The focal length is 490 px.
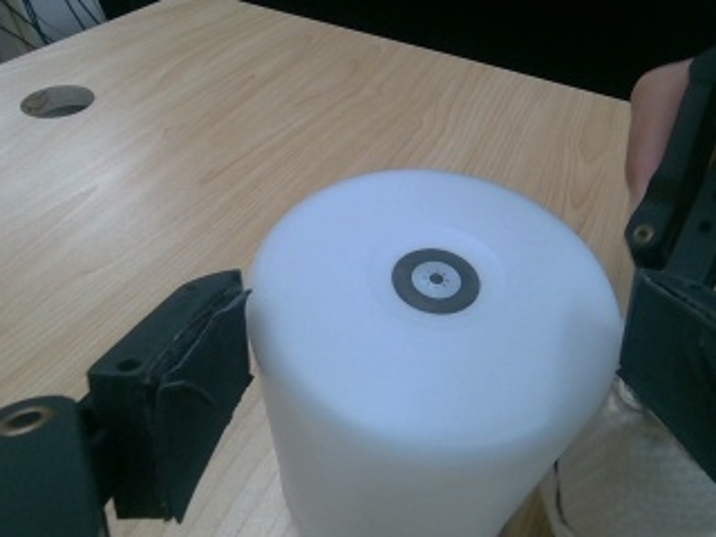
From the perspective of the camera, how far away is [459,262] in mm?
88

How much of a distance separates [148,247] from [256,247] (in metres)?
0.06

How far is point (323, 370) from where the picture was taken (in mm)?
76

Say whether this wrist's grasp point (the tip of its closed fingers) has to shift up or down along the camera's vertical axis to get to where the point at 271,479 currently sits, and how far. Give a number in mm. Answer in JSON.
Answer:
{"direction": "down", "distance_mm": 76}

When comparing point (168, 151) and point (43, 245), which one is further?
point (168, 151)

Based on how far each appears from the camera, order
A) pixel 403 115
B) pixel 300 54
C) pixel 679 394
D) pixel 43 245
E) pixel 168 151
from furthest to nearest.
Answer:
1. pixel 300 54
2. pixel 403 115
3. pixel 168 151
4. pixel 43 245
5. pixel 679 394

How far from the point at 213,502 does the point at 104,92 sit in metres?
0.33

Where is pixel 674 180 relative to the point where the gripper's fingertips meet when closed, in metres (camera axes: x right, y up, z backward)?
(0.076, 0.032, -0.024)

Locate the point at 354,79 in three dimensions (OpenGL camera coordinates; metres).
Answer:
(-0.002, 0.165, -0.421)

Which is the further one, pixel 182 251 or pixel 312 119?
pixel 312 119

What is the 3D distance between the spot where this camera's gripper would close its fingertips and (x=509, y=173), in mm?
255

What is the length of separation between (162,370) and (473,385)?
4.5 centimetres

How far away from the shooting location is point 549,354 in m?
0.08

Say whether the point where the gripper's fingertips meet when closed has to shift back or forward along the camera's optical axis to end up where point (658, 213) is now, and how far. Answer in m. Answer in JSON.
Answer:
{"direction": "forward", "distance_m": 0.024}

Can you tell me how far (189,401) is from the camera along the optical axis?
0.07 m

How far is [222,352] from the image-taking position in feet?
0.28

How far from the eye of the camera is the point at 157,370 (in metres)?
0.07

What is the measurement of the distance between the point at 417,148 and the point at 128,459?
12.45 inches

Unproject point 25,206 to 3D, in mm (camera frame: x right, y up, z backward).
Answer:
(-194, 36, -290)

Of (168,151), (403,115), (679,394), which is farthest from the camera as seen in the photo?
(403,115)

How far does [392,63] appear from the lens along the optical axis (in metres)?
0.45

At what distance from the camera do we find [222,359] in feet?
0.28

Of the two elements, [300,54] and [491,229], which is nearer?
[491,229]

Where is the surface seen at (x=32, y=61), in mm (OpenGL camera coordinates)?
(-269, 172, -411)

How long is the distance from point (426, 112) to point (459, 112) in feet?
0.09

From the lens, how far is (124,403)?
0.07 metres
